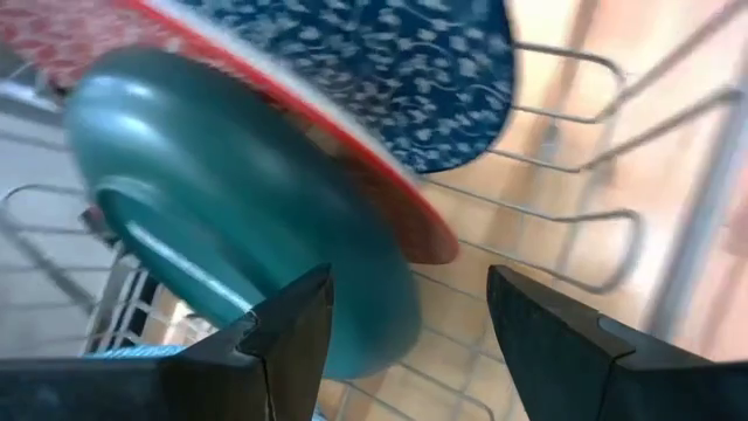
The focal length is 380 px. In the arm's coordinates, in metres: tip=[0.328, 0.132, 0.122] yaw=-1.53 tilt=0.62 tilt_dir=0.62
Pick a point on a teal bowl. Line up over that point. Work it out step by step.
Teal bowl: pixel (235, 209)
Going straight down, the gripper lands at: (474, 278)
Gap right in the picture ~ -0.053 m
Gap up in the picture ~ 0.022 m
Picture right, in the arm's axes = (cos(yaw), sin(yaw)) = (cos(-1.53), sin(-1.53)) = (0.041, -0.999)
Picture up, in the arm's axes = (-sin(yaw), cos(yaw)) = (0.999, 0.041)
Move = gap right * picture right + gap up * picture up = -0.053 * (0.041, -0.999) + 0.022 * (0.999, 0.041) = (0.020, 0.054) m
Target = tip + move = (0.328, 0.132) + (0.020, 0.054) = (0.348, 0.186) m
Length of the move = sqrt(0.020**2 + 0.054**2) = 0.058 m
Lined up before moving (within 0.02 m)? 0.058 >= 0.02, so no
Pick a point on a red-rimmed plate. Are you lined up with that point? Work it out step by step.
Red-rimmed plate: pixel (61, 33)
Going straight down, the gripper lands at: (474, 278)
Gap right in the picture ~ -0.138 m
Gap up in the picture ~ 0.099 m
Picture right, in the arm's axes = (cos(yaw), sin(yaw)) = (cos(-1.53), sin(-1.53)) = (0.041, -0.999)
Picture up, in the arm's axes = (-sin(yaw), cos(yaw)) = (0.999, 0.041)
Move = gap right * picture right + gap up * picture up = -0.138 * (0.041, -0.999) + 0.099 * (0.999, 0.041) = (0.093, 0.142) m
Target = tip + move = (0.328, 0.132) + (0.093, 0.142) = (0.421, 0.274) m
Length of the move = sqrt(0.093**2 + 0.142**2) = 0.170 m
Lined up (within 0.02 m)? 0.170 >= 0.02, so no
